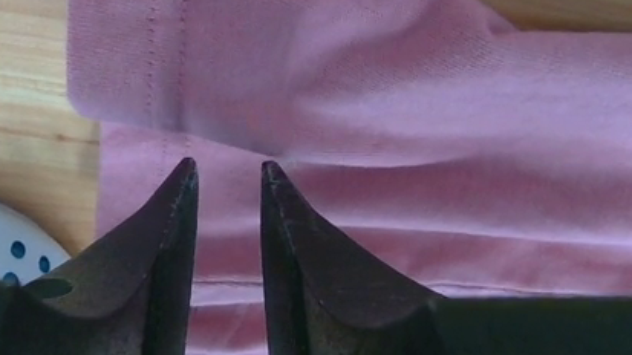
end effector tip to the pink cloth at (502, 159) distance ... 6.9 cm
